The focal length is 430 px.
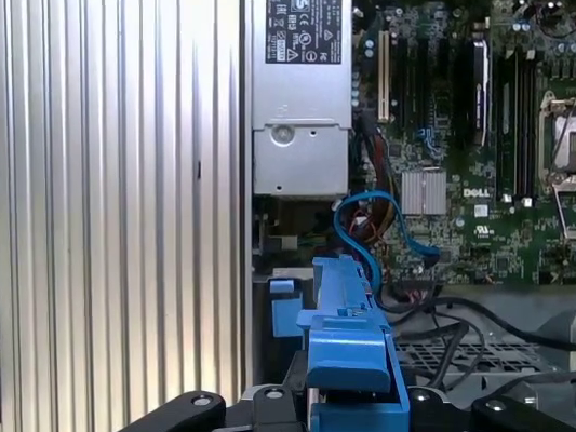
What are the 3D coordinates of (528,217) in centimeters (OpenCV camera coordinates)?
(24.3, 0.1, 42.0)

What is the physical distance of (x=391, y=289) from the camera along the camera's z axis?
0.425 meters

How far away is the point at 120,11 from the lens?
459 millimetres

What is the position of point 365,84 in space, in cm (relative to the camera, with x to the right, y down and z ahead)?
(7.7, -12.9, 42.3)

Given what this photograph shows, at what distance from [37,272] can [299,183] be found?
0.333 metres

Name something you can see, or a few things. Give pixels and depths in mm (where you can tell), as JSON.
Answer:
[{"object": "blue carrier", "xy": [353, 386], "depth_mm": 105}, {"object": "mesh wall", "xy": [445, 353]}, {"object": "blue wire", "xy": [371, 265]}]

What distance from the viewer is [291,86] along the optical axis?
0.284m

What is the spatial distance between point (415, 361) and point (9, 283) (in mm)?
426

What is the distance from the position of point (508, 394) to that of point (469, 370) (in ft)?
0.114

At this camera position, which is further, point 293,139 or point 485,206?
point 485,206

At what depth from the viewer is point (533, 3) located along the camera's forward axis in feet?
1.365

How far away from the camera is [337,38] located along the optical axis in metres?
0.283

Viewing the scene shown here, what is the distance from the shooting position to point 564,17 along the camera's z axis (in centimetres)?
41.8

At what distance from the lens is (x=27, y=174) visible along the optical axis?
460mm

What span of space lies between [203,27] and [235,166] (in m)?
0.149

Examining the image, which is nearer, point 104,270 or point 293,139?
point 293,139

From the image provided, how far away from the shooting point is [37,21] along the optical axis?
46.3 cm

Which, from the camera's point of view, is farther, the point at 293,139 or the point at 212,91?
the point at 212,91
